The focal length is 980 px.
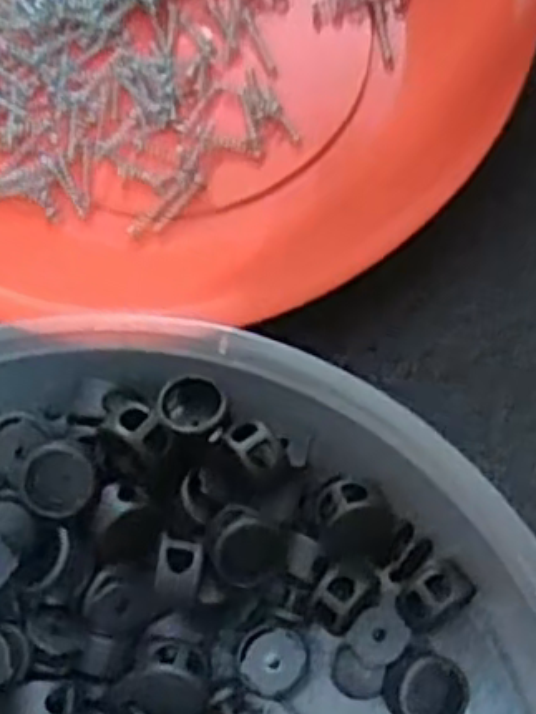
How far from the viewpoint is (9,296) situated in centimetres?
25.2

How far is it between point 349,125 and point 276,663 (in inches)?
5.83

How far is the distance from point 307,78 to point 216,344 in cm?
9.8

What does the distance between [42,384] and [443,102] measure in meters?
0.13

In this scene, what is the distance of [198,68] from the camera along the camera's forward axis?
0.946ft

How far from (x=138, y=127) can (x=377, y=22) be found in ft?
0.24

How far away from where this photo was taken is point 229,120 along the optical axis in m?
0.28

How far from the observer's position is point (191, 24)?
0.29 meters

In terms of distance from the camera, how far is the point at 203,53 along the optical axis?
28.9 cm

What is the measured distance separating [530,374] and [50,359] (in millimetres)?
119

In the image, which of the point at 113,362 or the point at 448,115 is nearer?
the point at 113,362

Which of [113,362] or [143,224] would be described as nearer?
[113,362]

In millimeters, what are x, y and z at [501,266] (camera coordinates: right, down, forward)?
(61, -23, 255)

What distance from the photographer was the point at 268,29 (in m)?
0.29

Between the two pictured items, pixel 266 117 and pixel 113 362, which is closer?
pixel 113 362

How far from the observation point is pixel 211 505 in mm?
221

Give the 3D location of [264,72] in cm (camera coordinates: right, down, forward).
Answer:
(0.0, -8.0, 28.6)

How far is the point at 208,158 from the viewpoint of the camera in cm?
27.8

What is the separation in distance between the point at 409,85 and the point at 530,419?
0.10 m

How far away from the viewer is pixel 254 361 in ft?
0.73

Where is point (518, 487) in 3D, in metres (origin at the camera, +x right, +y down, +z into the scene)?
(0.062, 0.032, 0.237)
